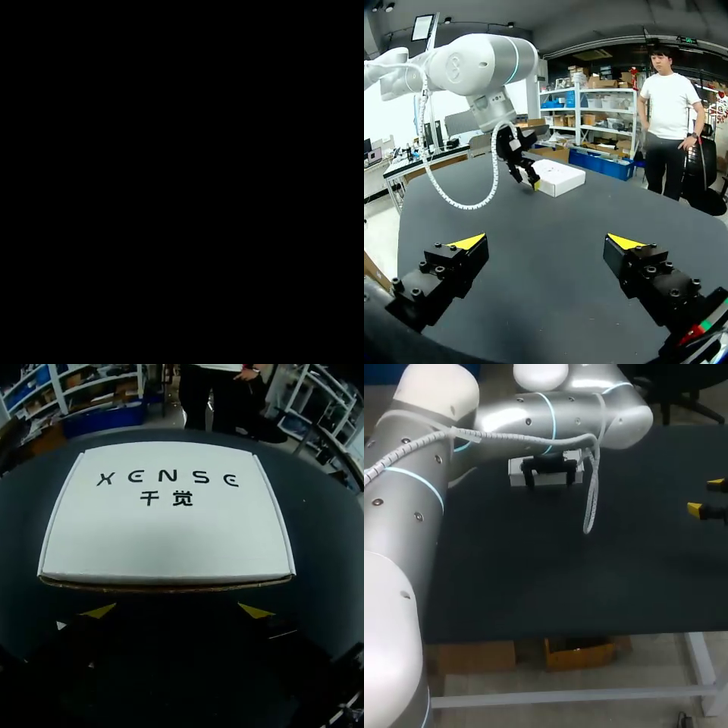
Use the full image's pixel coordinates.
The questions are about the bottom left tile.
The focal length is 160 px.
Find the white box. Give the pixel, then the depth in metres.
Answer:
(166, 523), 0.110 metres

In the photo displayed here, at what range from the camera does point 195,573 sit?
0.097 meters

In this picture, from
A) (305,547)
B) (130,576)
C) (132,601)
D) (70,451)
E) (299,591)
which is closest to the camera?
(130,576)

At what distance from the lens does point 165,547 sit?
102 mm

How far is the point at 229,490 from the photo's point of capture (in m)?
0.139

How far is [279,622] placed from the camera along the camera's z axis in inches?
2.66

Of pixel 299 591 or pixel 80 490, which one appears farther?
pixel 299 591

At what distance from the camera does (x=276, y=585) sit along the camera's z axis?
0.482 feet

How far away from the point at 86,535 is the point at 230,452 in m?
0.182

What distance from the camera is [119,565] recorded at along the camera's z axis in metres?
0.100

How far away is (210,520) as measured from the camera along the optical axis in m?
0.122

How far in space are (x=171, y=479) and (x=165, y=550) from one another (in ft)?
0.219

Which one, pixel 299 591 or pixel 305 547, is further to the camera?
pixel 305 547

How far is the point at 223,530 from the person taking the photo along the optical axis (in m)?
0.121

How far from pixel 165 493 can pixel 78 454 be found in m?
0.217

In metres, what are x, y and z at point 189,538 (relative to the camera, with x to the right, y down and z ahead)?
(0.005, -0.005, 0.108)

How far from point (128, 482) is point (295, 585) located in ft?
0.671

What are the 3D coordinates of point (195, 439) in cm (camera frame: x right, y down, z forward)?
(2.3, -17.7, 22.3)
